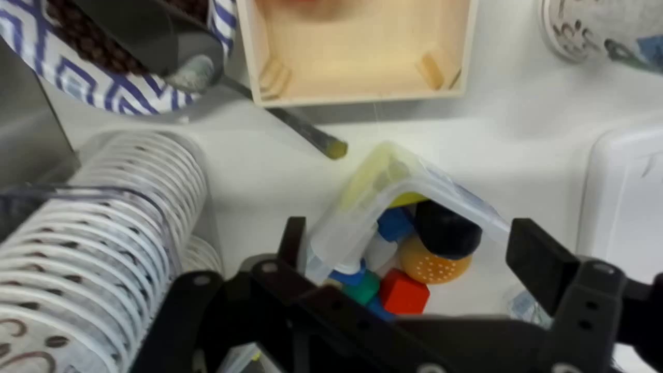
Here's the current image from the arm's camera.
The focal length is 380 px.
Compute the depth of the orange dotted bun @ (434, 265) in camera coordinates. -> 0.359 m
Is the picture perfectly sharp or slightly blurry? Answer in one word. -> Blurry
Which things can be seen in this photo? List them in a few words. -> Stacked cups, wooden box, patterned bowl, dark scoop, plastic container, colourful toys, black gripper
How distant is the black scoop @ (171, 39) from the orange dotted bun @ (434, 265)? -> 0.285 m
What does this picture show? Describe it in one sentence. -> A black robot gripper is above a white surface with colourful toy-like objects in and around a translucent container, near stacked paper cups, a pale wooden box and a patterned bowl of coffee beans.
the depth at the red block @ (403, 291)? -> 0.377 m
